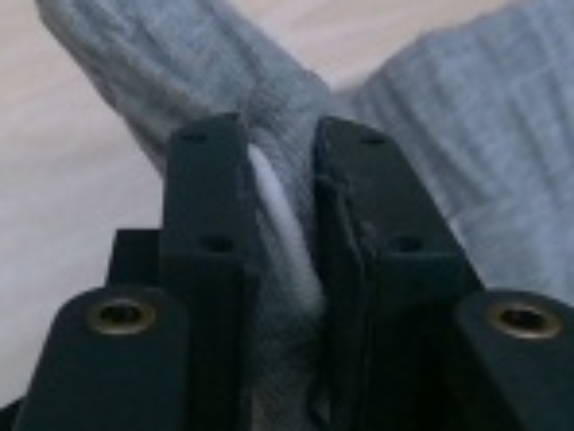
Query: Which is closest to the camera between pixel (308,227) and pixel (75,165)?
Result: Pixel (308,227)
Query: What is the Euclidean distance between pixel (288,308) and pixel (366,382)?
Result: Roughly 0.016 metres
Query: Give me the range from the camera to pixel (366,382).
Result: Roughly 0.086 metres
